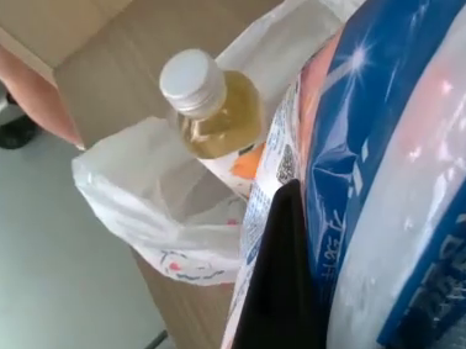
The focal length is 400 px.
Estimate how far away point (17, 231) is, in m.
1.642
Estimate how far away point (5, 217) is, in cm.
169.2
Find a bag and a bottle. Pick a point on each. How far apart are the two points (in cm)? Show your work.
Bag: at (159, 201), depth ≈ 32.9 cm
Bottle: at (211, 94), depth ≈ 25.1 cm
Offset across the image ≈ 8.4 cm
Depth offset = 32.9 − 25.1 = 7.8 cm
Total distance = √(offset across the image² + depth offset²) = √(8.4² + 7.8²) = 11.5 cm
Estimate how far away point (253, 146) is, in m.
0.282
